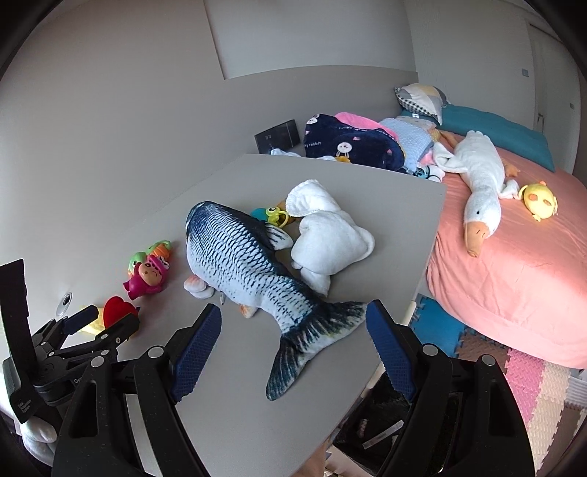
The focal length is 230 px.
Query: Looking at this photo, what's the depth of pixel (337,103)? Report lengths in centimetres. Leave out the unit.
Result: 79.9
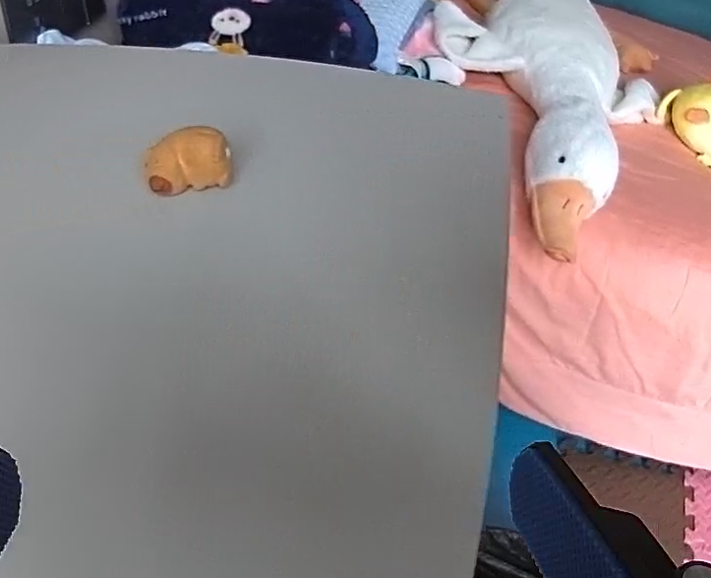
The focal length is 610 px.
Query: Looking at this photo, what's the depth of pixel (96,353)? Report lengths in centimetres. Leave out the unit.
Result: 22.7
